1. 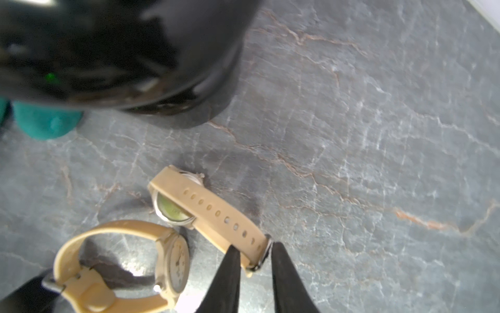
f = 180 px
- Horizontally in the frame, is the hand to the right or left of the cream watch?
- right
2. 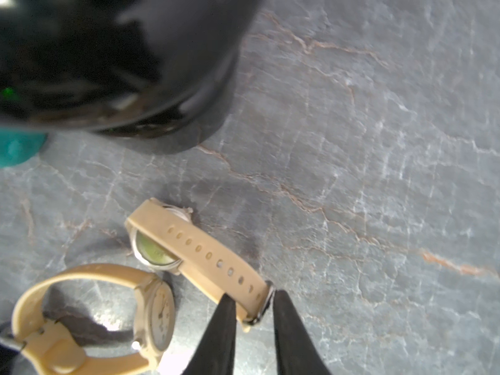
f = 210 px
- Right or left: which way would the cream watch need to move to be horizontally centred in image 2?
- right
